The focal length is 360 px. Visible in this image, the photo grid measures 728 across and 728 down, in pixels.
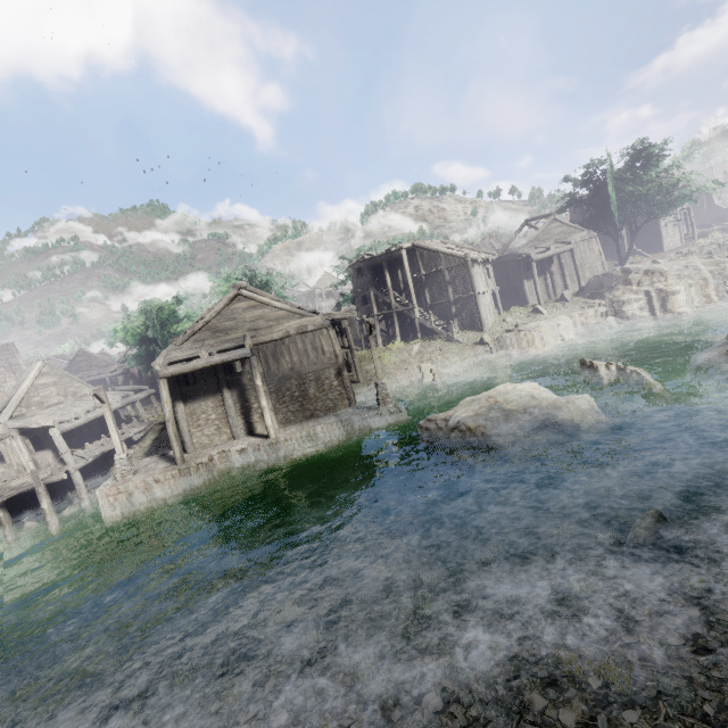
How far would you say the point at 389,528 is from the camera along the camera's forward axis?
10.7 meters

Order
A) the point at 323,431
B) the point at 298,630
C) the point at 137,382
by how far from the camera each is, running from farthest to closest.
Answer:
the point at 137,382
the point at 323,431
the point at 298,630

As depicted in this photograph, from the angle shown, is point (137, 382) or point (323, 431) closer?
point (323, 431)

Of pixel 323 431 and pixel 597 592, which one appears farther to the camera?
pixel 323 431

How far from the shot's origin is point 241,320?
21047mm

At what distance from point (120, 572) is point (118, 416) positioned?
20.2 meters

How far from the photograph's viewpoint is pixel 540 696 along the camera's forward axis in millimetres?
4676

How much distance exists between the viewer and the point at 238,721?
578 cm

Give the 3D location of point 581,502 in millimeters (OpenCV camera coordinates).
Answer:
(5596, 3551, 9352)

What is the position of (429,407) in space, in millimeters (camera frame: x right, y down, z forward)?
(3796, 2542, 21125)

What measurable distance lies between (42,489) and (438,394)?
21624 mm

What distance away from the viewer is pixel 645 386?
578 inches

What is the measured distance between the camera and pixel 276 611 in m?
8.39

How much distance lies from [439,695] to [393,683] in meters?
0.84

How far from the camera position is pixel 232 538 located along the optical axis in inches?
502

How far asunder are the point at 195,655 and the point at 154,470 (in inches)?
515

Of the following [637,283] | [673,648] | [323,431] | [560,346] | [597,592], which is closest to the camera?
[673,648]

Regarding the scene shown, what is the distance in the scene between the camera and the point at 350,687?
19.0 ft

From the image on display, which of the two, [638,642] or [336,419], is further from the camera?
[336,419]

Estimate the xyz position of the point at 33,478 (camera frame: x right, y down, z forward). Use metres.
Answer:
(-16.24, 5.62, 17.89)

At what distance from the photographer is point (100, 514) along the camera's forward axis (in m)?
18.4

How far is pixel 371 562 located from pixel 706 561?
667 centimetres

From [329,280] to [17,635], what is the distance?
72.7 metres
